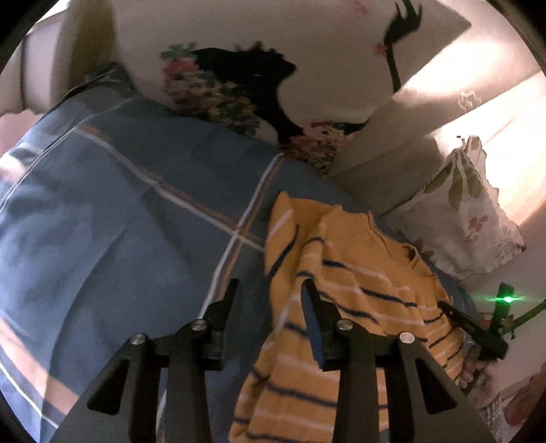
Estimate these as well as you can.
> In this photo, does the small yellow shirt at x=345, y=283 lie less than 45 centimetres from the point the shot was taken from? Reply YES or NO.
YES.
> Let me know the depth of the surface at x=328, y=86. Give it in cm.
15.6 centimetres.
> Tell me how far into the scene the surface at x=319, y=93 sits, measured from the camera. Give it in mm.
165 millimetres.
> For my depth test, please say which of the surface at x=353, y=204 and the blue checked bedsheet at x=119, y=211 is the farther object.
The surface at x=353, y=204.
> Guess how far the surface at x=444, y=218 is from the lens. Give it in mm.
288 millimetres.
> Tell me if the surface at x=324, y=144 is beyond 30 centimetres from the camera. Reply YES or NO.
NO.
